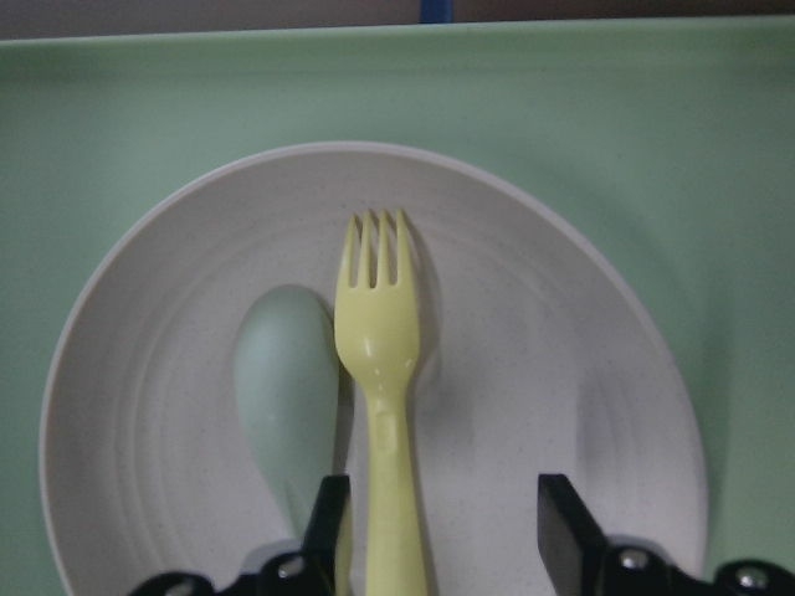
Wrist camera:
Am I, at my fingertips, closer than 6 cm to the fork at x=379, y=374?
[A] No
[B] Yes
B
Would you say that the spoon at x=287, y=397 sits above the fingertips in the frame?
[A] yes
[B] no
A
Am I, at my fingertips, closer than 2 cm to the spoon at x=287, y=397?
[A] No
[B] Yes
A
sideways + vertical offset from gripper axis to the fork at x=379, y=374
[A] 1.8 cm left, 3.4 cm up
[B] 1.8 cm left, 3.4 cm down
A
